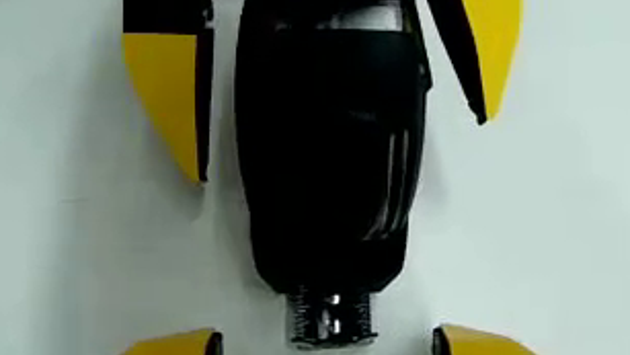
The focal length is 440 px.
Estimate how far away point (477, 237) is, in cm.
15.1
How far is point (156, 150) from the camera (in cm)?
17.0
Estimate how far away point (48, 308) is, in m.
0.130
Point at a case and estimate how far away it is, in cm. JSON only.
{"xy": [333, 113], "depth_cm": 9.0}
